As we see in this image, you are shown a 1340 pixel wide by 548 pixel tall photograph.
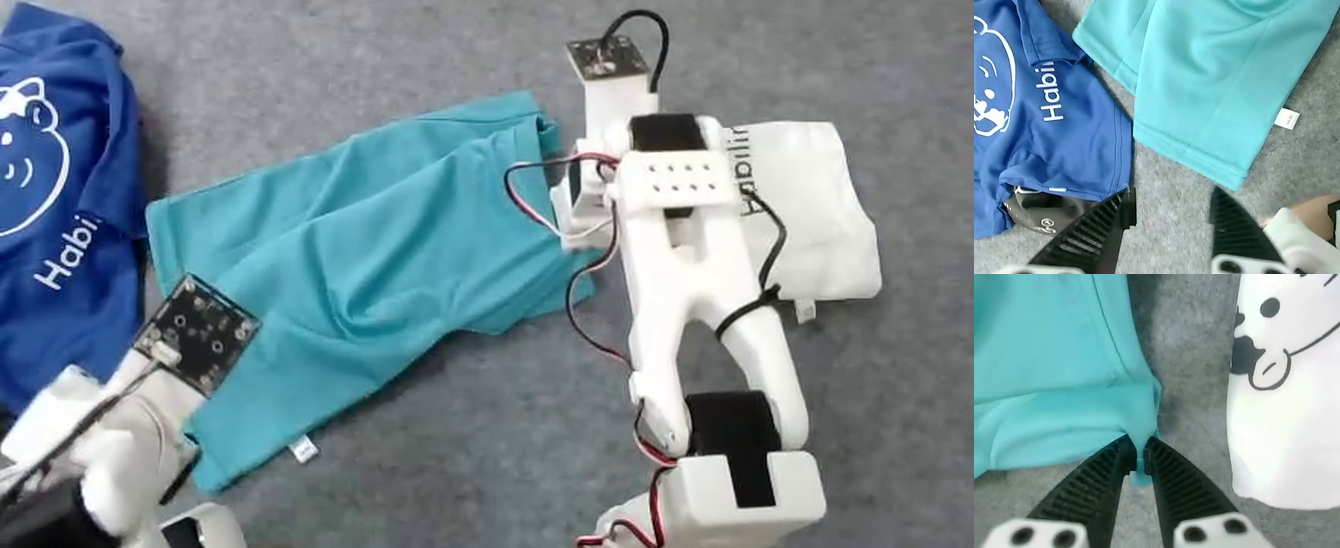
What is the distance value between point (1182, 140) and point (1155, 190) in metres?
0.060

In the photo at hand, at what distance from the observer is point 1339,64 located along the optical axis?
18.6cm

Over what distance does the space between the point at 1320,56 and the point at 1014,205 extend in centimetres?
33.3

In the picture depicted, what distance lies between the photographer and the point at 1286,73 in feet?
0.654

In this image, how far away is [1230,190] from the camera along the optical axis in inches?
9.14

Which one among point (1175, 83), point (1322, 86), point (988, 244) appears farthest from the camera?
point (988, 244)

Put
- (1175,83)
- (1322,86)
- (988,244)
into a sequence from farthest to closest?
(988,244) > (1175,83) > (1322,86)

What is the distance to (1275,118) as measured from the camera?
208mm

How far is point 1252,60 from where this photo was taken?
8.19 inches

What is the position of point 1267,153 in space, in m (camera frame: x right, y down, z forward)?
(0.096, 0.014, 0.215)

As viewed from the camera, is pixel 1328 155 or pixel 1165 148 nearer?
pixel 1328 155

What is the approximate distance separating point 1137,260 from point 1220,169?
0.142 m

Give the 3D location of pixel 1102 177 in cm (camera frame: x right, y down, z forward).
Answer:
(-4.9, 4.3, 27.0)

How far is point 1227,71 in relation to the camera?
216mm

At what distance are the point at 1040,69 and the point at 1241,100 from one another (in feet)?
0.644

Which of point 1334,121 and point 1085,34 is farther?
point 1085,34

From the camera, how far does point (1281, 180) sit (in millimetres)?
214

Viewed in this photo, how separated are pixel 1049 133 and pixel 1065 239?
207 mm

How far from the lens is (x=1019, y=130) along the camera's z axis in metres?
0.281

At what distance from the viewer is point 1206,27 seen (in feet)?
0.707

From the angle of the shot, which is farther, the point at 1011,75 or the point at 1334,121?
the point at 1011,75

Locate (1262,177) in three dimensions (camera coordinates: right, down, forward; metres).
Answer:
(0.094, 0.035, 0.220)

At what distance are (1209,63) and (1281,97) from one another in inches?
2.48
